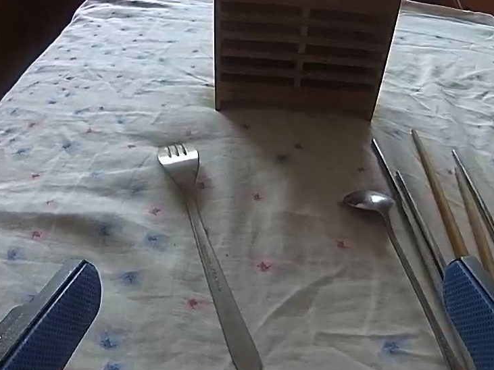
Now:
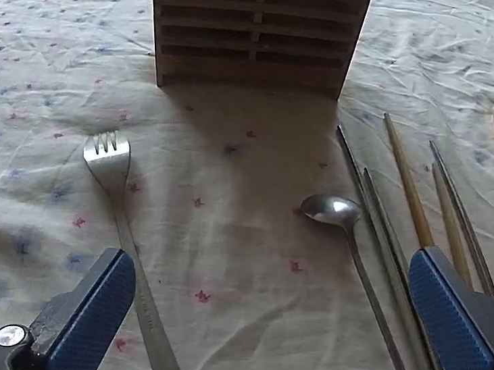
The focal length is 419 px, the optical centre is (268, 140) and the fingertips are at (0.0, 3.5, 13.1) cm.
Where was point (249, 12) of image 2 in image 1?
[294, 44]
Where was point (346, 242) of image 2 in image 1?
[383, 226]
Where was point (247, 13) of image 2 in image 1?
[293, 45]
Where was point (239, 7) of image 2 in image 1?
[286, 40]
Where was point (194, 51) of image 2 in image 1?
[249, 79]
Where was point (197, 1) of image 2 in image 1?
[251, 35]
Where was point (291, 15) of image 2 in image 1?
[329, 46]
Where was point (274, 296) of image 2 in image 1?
[323, 266]
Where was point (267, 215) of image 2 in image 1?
[316, 206]
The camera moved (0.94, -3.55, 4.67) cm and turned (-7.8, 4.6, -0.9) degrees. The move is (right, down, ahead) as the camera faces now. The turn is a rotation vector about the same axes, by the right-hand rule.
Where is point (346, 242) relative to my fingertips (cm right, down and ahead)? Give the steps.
Match in image 1: (383, 226)
Lens distortion: small
Without the rotation = (383, 226) rotated by (7.8, -4.6, 0.9) degrees = (345, 168)
Shift in y = 168 - 242 = -74 px
Pixels from centre = 168 - 140 = 28 px
Depth = (focal length · move down - pixels from centre · move ahead) / shift = (419 · (-3.55) - 28 · 4.67) / (-74) = (-1487.45 - 130.76) / (-74) = -1618.21 / (-74) = 21.9 cm
Right of the camera ≈ 4.2 cm
Down from the camera ≈ 5.5 cm
Offset = (right, down, depth) - fingertips = (4.2, 5.5, 21.9) - (0.0, 3.5, 13.1) = (4.2, 2.0, 8.8) cm
Between the fingers? no
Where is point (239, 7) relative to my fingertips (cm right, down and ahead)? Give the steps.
Match in image 1: (286, 40)
Lens distortion: too large to triangulate
Estimated depth ≈ 26.5 cm
Right of the camera ≈ -1.9 cm
Down from the camera ≈ -8.8 cm
Offset = (right, down, depth) - fingertips = (-1.9, -8.8, 26.5) - (0.0, 3.5, 13.1) = (-1.9, -12.3, 13.4) cm
Between the fingers? no
